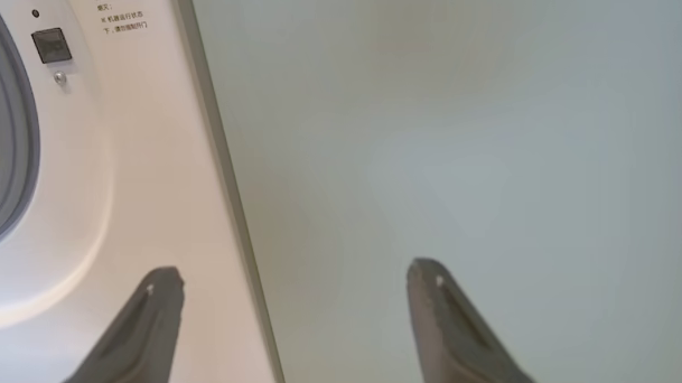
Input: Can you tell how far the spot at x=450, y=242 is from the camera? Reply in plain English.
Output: The z-distance from the camera to the spot at x=450, y=242 is 42.4cm.
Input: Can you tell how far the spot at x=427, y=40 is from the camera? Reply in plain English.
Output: The z-distance from the camera to the spot at x=427, y=40 is 34.3cm.
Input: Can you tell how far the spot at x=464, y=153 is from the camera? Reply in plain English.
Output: The z-distance from the camera to the spot at x=464, y=153 is 38.4cm.
